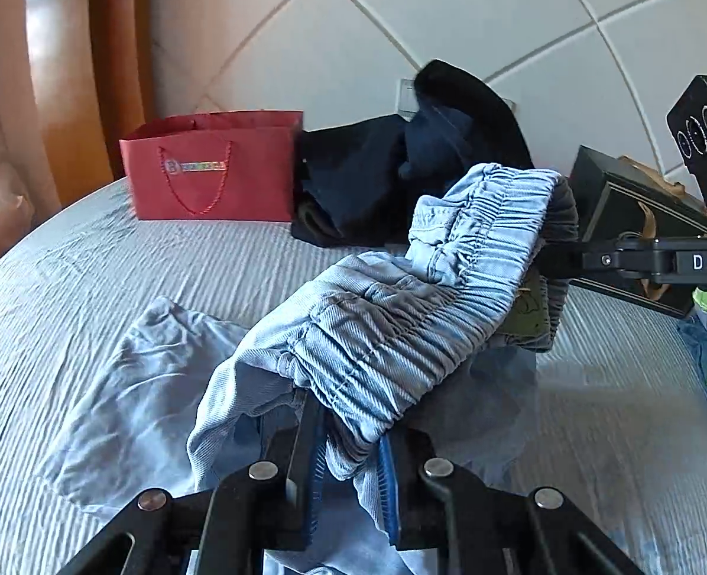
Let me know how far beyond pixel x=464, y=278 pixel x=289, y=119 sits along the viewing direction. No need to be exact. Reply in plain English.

Roughly 379 millimetres farther from the camera.

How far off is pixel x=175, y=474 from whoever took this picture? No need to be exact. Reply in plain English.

Somewhere near 211 millimetres.

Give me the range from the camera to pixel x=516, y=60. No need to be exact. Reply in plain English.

I'd estimate 600 millimetres.

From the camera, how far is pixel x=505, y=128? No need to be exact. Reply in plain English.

Pixel x=505, y=128 sits about 401 millimetres away.

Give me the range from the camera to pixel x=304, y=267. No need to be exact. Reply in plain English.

It's roughly 439 millimetres from the lens.

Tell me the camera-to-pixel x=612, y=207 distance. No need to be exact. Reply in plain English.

Close to 367 millimetres.

